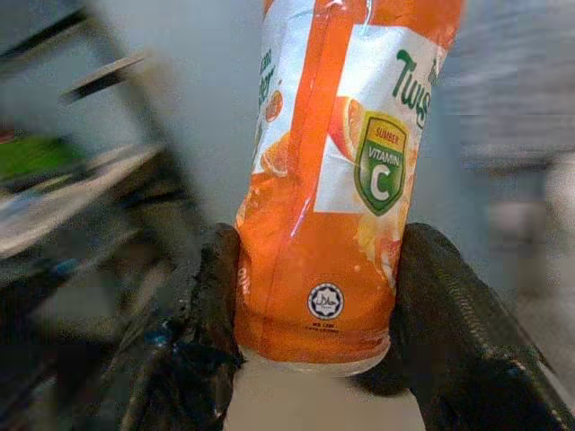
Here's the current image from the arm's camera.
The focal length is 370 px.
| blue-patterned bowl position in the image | not in this picture |
| the orange juice bottle near (337, 171) depth estimate | 8 centimetres |
